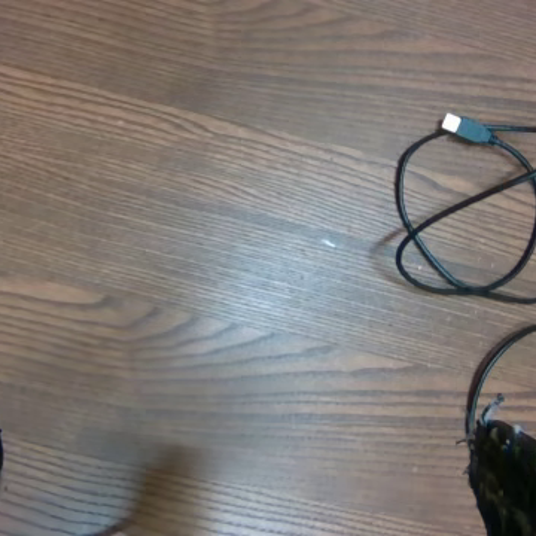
How much more forward travel do the fingers need to be level with the plug at (468, 128) (m)? Reply in plain English.
Answer: 0.344 metres forward.
Looking down from my wrist, is the plug at (468, 128) off to my left? (yes/no)
Answer: No.
